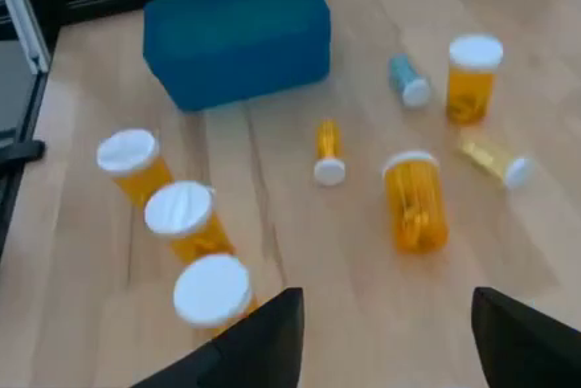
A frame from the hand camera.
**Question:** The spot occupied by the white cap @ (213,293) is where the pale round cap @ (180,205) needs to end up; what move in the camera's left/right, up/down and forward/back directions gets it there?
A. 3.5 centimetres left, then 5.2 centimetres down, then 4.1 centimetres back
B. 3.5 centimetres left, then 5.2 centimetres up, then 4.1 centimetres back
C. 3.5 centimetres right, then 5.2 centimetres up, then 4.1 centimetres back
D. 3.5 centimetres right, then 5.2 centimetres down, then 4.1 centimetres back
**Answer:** D

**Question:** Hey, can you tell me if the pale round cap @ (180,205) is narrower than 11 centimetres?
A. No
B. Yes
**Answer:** B

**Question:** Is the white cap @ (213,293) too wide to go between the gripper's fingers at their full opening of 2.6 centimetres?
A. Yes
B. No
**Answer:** A

